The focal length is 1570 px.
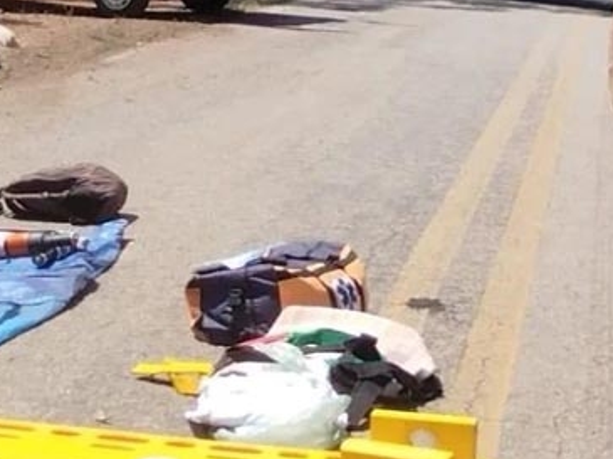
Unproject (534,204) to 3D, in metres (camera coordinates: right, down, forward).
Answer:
(1.38, -0.15, 9.49)

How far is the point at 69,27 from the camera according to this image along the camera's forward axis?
18.9 metres

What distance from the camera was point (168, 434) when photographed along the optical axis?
5.29m

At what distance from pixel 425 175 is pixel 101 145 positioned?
7.51 feet

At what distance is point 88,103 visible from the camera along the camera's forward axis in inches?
503

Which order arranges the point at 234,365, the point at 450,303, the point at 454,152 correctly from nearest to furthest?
the point at 234,365 → the point at 450,303 → the point at 454,152

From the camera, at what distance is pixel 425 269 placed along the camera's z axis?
763cm

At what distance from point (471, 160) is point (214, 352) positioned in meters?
5.00

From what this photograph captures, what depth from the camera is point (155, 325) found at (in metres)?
6.59

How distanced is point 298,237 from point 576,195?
2.44m

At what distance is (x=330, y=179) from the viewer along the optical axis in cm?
982

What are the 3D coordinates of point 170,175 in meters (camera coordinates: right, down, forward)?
(-0.85, -0.33, 9.79)

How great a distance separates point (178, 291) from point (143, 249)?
0.82m

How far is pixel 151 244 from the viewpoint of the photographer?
795 cm

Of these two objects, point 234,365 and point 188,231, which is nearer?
point 234,365

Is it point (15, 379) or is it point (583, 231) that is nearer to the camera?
point (15, 379)

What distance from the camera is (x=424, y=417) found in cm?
485

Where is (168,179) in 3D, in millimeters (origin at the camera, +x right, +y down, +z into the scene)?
(-847, -310, 9670)

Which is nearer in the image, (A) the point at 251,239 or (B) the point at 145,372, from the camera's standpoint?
(B) the point at 145,372

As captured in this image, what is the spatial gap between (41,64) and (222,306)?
958 cm

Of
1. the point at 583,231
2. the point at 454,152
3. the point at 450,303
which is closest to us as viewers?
the point at 450,303

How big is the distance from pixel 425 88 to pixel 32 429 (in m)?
10.3

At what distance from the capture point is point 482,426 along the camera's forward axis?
552cm
